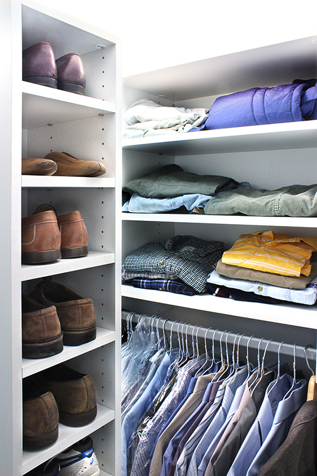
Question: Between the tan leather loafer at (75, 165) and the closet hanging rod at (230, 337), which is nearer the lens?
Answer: the tan leather loafer

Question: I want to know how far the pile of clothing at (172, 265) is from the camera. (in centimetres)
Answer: 207.2 cm

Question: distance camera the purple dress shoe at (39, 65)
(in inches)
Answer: 58.3 in

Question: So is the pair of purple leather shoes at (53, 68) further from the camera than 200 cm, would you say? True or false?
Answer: false

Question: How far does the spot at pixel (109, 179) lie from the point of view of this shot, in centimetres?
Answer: 163.3 cm

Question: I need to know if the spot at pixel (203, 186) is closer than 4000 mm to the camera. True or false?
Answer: true

